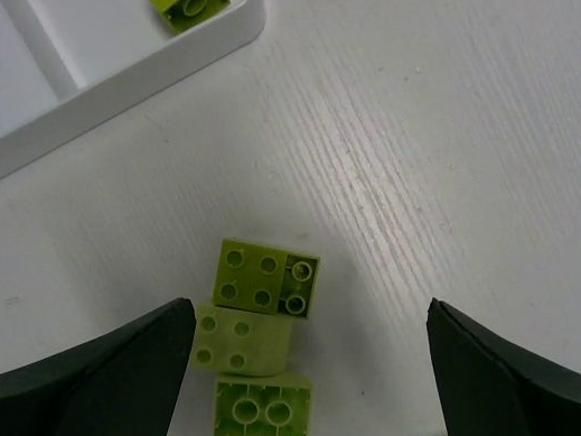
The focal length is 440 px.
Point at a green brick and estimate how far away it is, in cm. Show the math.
Location: (262, 410)
Edges: (215, 404), (309, 410)
Apparent span = sqrt((309 - 215)^2 + (410 - 404)^2) = 94 px
Actual span: about 4.6 cm
Distance = focal length * actual span / apparent span = 440 * 4.6 / 94 = 21.5 cm
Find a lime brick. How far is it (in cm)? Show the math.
Location: (244, 343)
Edges: (235, 372), (245, 312)
Apparent span = sqrt((245 - 235)^2 + (372 - 312)^2) = 61 px
Actual span: about 3.0 cm
Distance = focal length * actual span / apparent span = 440 * 3.0 / 61 = 21.6 cm
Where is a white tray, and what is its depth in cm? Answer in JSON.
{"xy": [65, 57], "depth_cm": 21.1}
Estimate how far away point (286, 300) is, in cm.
21.1
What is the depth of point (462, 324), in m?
0.120
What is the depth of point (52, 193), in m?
0.219
